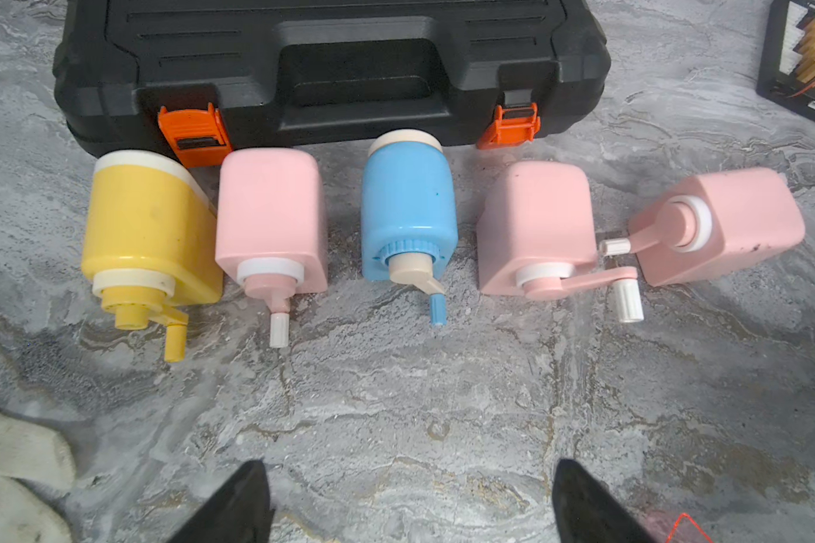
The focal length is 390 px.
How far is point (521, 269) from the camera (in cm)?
22.9
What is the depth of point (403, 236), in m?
0.213
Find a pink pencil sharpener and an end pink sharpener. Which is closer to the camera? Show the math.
Pink pencil sharpener: at (727, 218), depth ~ 23.9 cm
End pink sharpener: at (270, 243), depth ~ 20.3 cm
Depths: 20.3 < 23.9
Answer: end pink sharpener
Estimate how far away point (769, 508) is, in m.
0.262
